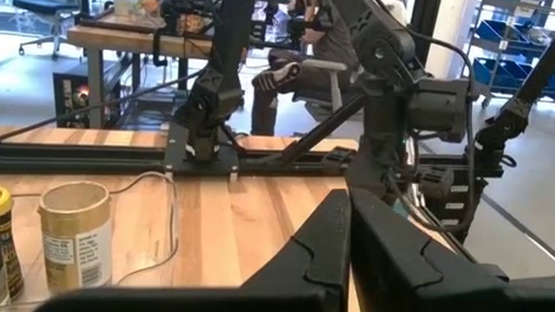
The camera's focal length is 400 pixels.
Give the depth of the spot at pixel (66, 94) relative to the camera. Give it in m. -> Around 2.357 m.
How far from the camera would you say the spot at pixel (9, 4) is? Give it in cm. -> Around 379.9 cm.
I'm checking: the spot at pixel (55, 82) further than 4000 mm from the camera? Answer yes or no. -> No.
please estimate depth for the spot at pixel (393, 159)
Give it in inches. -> Around 19.9 in.
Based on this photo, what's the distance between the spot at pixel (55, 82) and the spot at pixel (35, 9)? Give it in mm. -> Around 1876 mm.
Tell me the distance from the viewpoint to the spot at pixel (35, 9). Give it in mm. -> Around 3702 mm.
